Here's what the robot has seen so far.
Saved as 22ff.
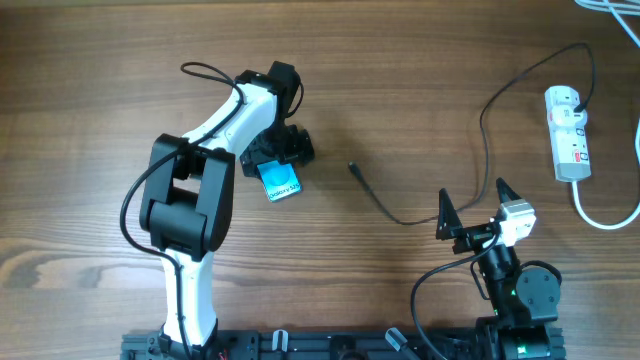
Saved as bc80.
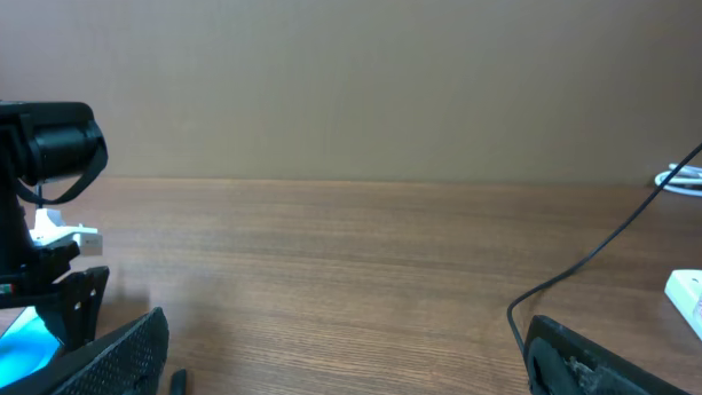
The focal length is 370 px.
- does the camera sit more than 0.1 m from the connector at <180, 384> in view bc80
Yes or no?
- yes
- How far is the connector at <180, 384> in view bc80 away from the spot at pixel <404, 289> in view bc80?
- 0.217 m
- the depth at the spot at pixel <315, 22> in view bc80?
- 0.540 m
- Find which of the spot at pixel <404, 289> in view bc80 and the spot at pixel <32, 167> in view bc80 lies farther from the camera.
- the spot at pixel <404, 289> in view bc80
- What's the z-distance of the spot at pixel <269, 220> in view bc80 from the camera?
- 0.535 m
